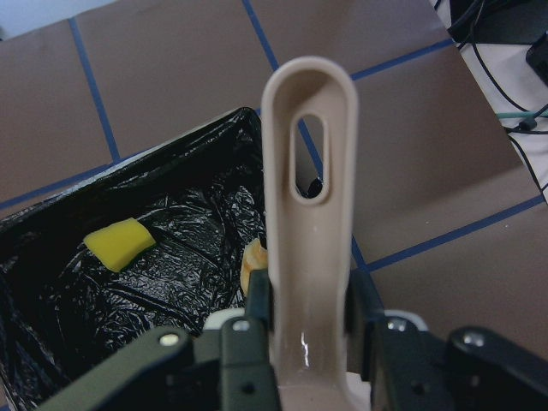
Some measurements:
How far does the camera sit from the spot at (x=461, y=278) in centimetres? Answer: 45.6 cm
How far does the camera sit from the wedge at (x=118, y=242) in centimetres? Answer: 46.7 cm
Camera-to-spot at (x=112, y=277) range in centimetres? Answer: 46.2 cm
For this image, determine the depth of the spot at (x=153, y=68). Answer in centimetres. Answer: 54.5 cm
